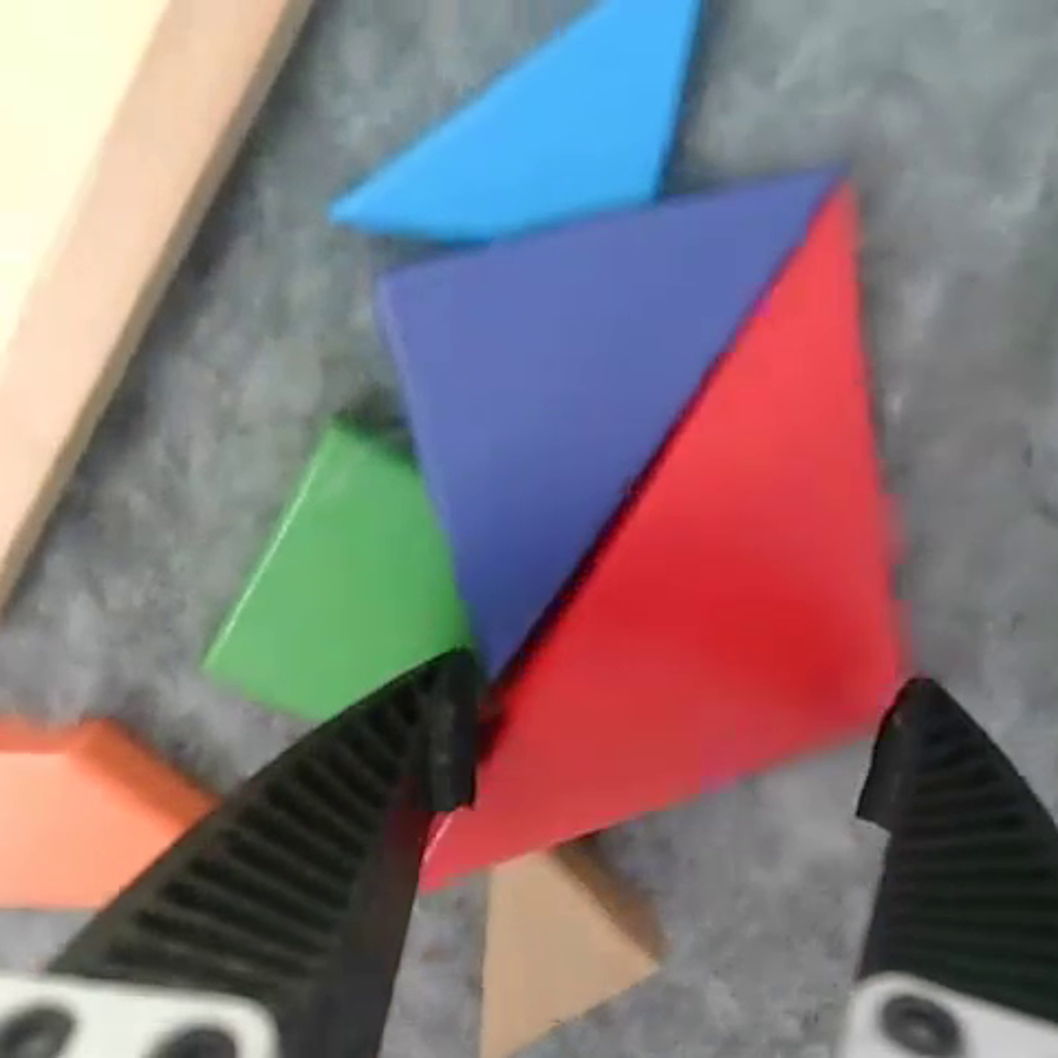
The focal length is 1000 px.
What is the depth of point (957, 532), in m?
0.128
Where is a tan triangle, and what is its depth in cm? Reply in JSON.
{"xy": [547, 946], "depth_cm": 13.7}
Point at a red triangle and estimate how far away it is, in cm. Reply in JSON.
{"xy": [721, 594], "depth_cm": 11.8}
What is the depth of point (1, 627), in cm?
12.6
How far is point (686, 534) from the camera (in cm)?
11.5
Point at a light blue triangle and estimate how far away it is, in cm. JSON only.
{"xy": [547, 133], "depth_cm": 10.3}
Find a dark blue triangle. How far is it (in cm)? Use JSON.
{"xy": [571, 419], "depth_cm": 11.0}
